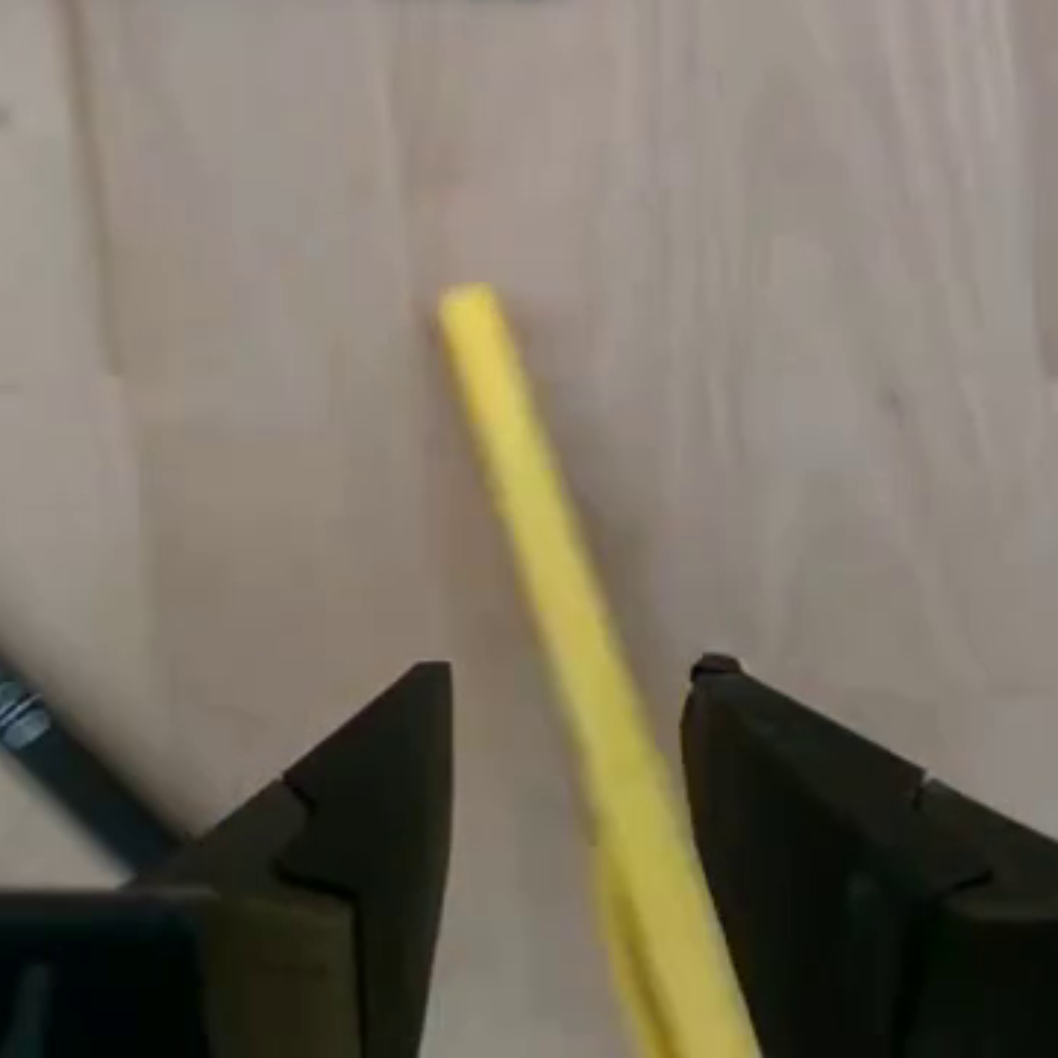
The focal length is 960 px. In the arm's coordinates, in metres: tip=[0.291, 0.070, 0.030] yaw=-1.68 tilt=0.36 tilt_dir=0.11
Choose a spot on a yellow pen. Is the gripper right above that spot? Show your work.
Yellow pen: at (551, 633)
Going straight down, the gripper lands at: (559, 661)
Offset right in the picture ≈ -0.002 m
Offset up in the picture ≈ 0.005 m
Picture right, in the arm's axes = (cos(yaw), sin(yaw)) = (cos(-1.68), sin(-1.68)) = (-0.109, -0.994)
Picture up, in the arm's axes = (-sin(yaw), cos(yaw)) = (0.994, -0.109)
Move = offset right × picture right + offset up × picture up = -0.002 × (-0.109, -0.994) + 0.005 × (0.994, -0.109) = (0.005, 0.001) m
Goal = tip + move = (0.291, 0.070) + (0.005, 0.001) = (0.296, 0.071) m
Distance to move = √(0.005² + 0.001²) = 0.005 m
Lined up (within 0.02 m)? 0.005 < 0.02, so yes
